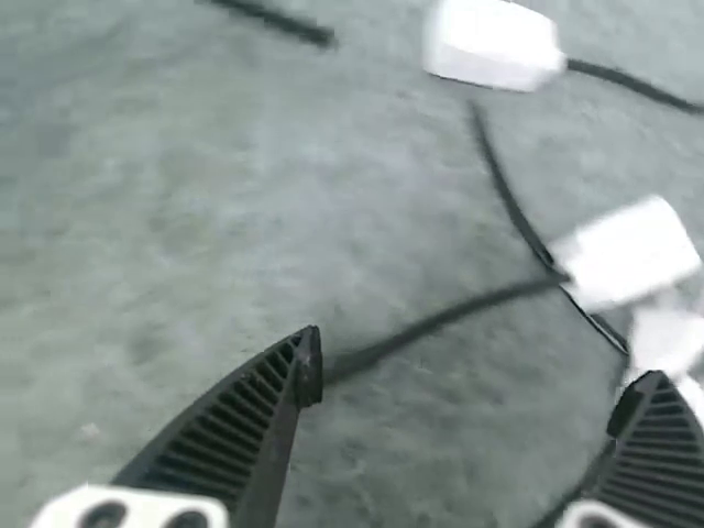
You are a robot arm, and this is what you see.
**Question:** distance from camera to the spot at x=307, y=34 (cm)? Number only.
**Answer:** 19.7

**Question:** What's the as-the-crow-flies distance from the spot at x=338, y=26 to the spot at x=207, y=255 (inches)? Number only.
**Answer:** 4.4

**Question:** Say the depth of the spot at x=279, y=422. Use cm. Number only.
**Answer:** 10.2

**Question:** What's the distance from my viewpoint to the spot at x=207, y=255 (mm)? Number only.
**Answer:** 158

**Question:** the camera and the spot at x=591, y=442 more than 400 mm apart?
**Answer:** No.

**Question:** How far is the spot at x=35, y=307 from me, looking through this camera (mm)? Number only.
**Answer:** 142

